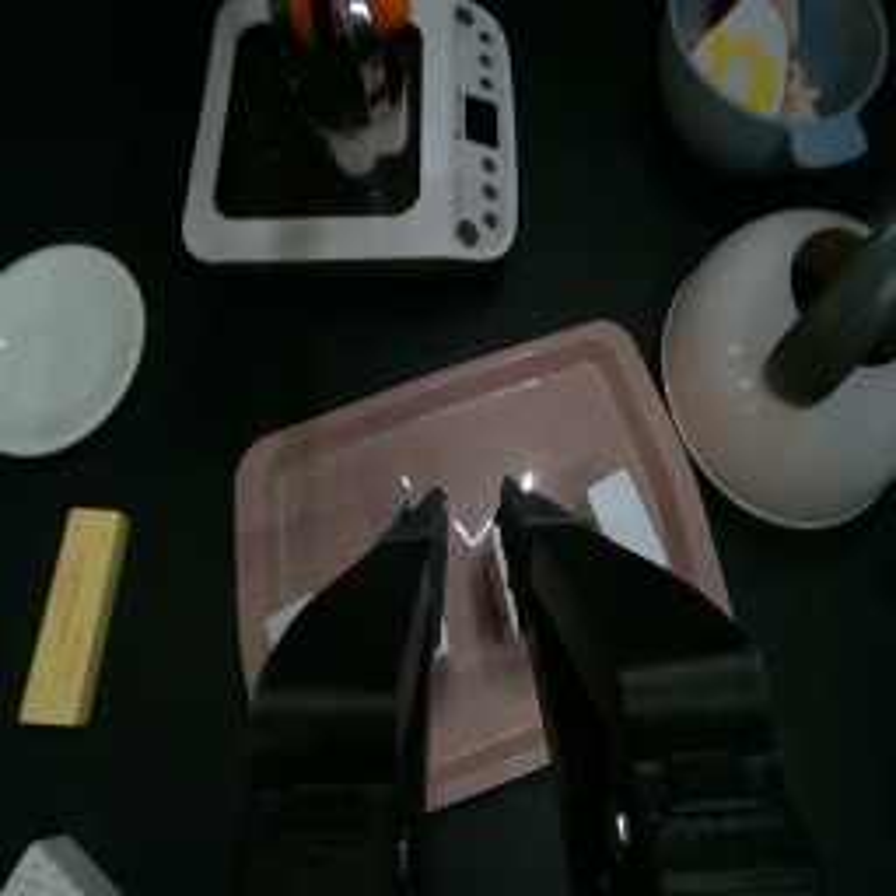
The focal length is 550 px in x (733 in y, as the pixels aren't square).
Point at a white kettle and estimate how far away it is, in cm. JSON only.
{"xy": [785, 407], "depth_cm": 24.3}
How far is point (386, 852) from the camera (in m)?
0.066
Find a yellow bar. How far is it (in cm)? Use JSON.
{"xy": [68, 659], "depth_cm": 26.0}
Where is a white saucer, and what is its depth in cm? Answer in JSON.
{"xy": [71, 323], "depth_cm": 32.8}
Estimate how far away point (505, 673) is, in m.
0.262
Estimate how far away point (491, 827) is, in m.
0.246
